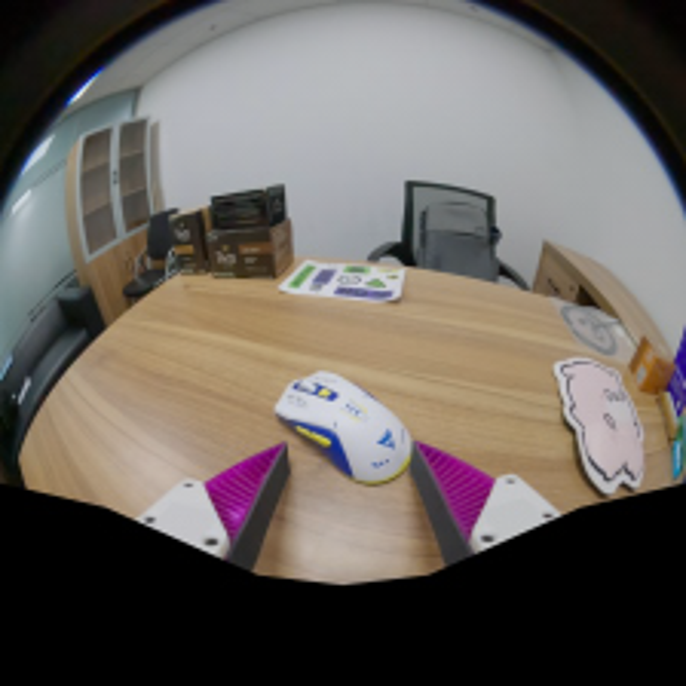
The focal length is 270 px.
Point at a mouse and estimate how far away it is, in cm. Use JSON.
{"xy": [359, 433], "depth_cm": 18.8}
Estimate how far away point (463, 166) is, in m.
1.172
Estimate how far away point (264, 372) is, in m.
0.282
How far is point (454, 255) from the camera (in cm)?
93.3
